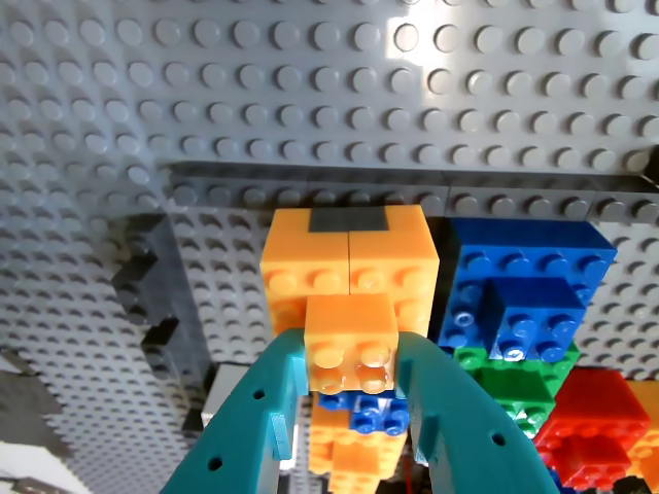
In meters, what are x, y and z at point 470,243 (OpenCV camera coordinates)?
(0.031, -0.006, 0.079)

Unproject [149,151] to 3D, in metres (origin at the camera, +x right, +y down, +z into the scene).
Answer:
(-0.040, -0.028, 0.092)

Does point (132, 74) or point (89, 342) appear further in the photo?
point (89, 342)

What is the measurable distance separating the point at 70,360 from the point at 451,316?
14.2 centimetres

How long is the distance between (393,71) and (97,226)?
0.278 feet

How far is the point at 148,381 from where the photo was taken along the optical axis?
15.3 cm

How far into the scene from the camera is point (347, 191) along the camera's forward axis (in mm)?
85

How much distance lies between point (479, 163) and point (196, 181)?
64 mm

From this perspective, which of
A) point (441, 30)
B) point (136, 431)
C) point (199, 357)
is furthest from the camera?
point (136, 431)

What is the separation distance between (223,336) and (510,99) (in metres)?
0.106

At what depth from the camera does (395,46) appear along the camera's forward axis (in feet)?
0.247

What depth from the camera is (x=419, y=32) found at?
0.074 m

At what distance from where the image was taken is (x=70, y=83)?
8.3 centimetres

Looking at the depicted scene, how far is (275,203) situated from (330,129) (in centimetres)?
2.0

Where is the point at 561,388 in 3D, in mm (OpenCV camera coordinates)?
(76, 37, 123)

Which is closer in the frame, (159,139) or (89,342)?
(159,139)

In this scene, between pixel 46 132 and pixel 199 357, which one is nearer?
pixel 46 132

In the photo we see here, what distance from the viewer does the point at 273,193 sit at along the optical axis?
0.086 meters

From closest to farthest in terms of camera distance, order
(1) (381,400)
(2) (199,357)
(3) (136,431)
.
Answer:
1. (1) (381,400)
2. (2) (199,357)
3. (3) (136,431)

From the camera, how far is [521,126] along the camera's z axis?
8.3cm

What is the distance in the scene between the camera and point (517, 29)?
0.073 metres

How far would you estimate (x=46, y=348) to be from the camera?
0.147 metres

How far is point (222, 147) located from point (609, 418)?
0.429 ft
